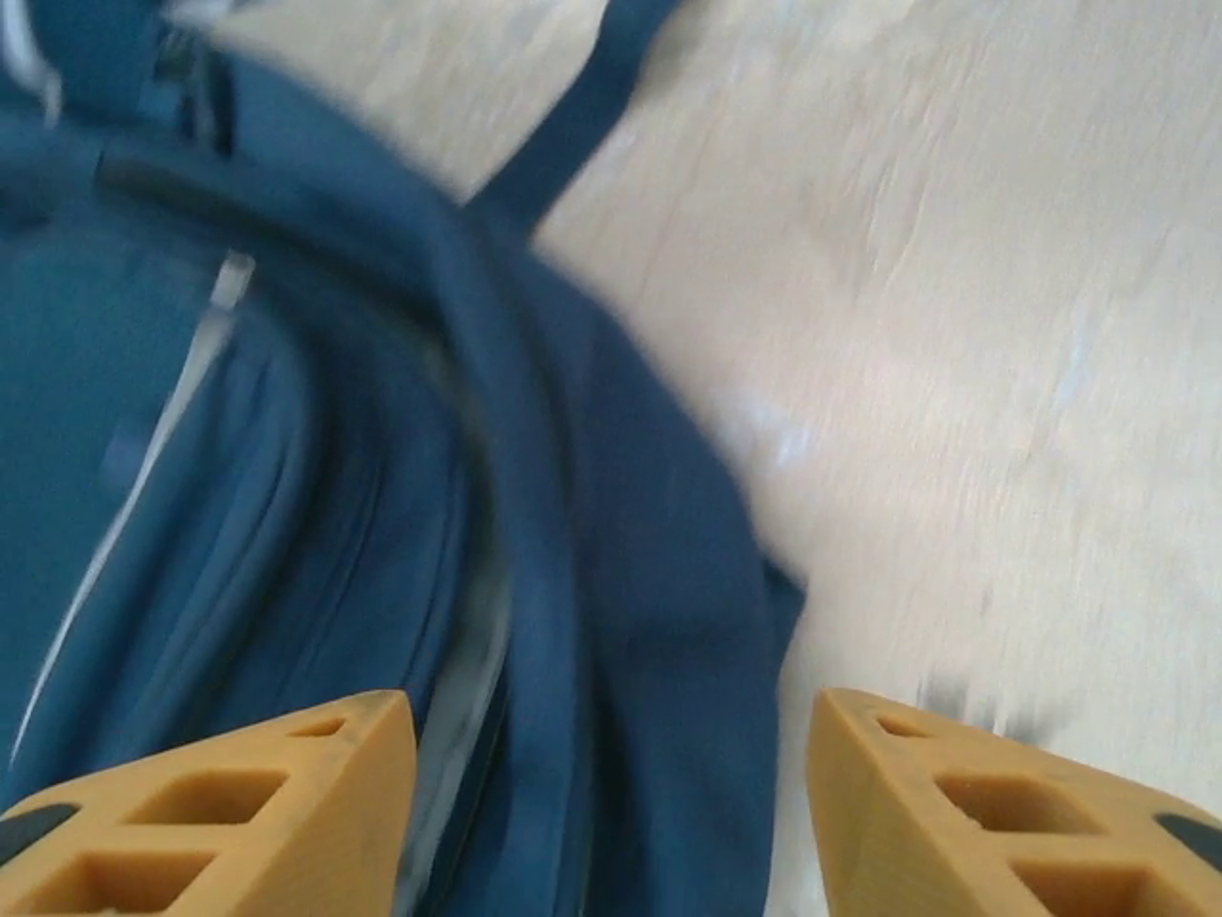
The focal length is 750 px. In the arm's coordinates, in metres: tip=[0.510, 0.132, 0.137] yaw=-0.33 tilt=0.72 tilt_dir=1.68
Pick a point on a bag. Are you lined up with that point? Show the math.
Bag: at (329, 449)
Where the gripper would land if lowered straight down: (749, 660)
Error right in the image: about -0.076 m
Error up in the image: about 0.045 m
Image right, in the arm's axes = (cos(yaw), sin(yaw)) = (cos(-0.33), sin(-0.33)) = (0.946, -0.324)
Image up, in the arm's axes = (-sin(yaw), cos(yaw)) = (0.324, 0.946)
Move = error right * image right + error up * image up = -0.076 * (0.946, -0.324) + 0.045 * (0.324, 0.946) = (-0.057, 0.067) m
New position = tip + move = (0.510, 0.132) + (-0.057, 0.067) = (0.453, 0.199) m
Distance to move = sqrt((-0.057)^2 + 0.067^2) = 0.088 m
Lined up (within 0.02 m)? 0.088 >= 0.02, so no
